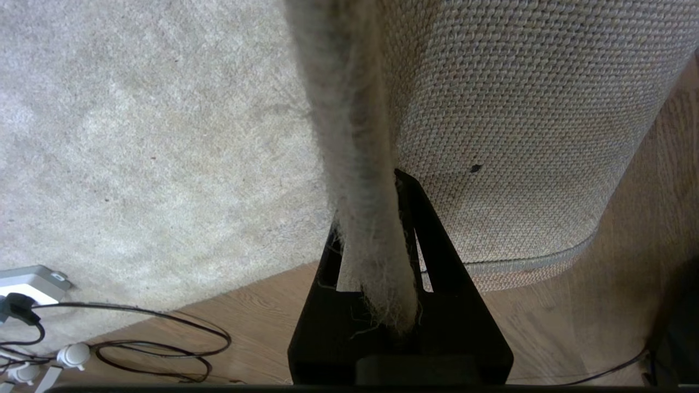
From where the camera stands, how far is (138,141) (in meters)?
0.33

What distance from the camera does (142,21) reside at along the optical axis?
0.813 ft

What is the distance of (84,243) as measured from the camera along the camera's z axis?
1.478 ft

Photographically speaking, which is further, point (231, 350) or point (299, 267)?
point (231, 350)

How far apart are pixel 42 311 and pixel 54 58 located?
0.53 meters

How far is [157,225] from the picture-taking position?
0.42 meters

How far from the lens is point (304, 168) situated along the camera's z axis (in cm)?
34.8

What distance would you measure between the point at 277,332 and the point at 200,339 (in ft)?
0.53

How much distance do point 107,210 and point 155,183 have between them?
0.292ft

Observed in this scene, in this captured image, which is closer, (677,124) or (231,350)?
(677,124)

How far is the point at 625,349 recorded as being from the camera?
63.9cm

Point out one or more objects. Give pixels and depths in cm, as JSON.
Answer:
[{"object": "white power strip", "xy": [33, 281], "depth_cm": 48.1}]

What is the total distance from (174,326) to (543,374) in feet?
2.53

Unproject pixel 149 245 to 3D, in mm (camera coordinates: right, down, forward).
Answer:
(-252, 52, 451)

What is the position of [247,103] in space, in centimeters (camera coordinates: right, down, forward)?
(-8.3, -8.6, 29.6)

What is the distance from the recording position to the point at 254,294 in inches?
21.51

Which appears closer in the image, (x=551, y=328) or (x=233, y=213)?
(x=233, y=213)

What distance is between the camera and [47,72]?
0.28 meters
